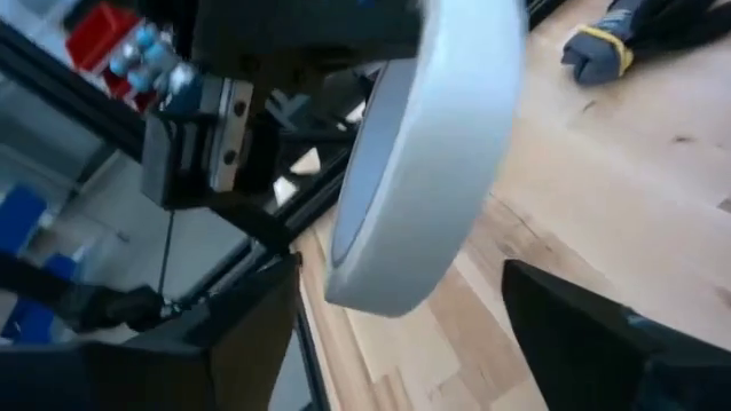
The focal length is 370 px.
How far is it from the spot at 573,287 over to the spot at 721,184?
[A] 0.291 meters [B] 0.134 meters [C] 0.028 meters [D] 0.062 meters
A

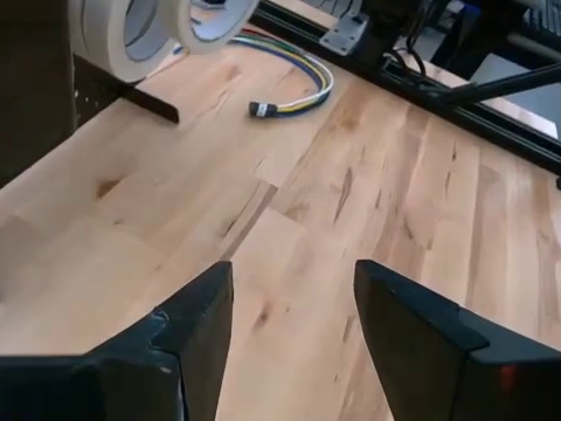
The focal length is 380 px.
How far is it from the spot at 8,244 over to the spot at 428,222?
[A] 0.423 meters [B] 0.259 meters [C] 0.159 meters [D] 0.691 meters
A

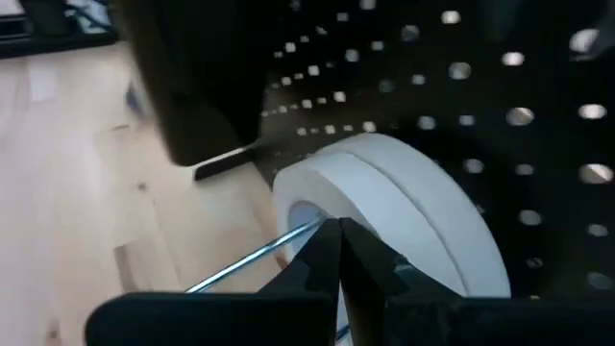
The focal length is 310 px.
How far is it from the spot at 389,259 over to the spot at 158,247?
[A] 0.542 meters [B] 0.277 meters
B

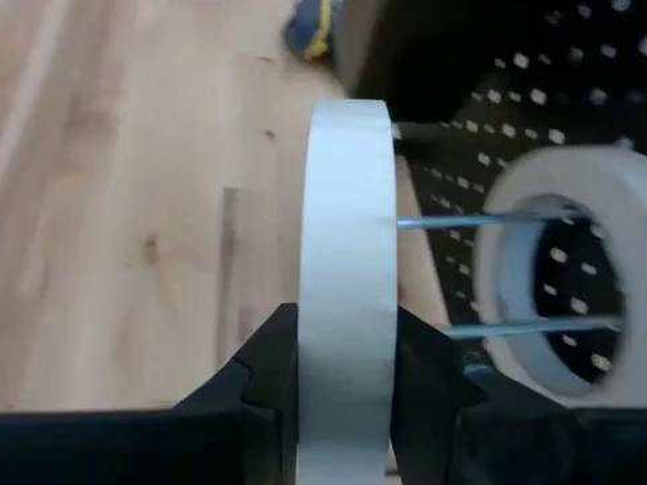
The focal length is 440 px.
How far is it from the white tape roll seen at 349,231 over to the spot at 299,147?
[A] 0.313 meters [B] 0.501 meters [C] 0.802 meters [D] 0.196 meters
A

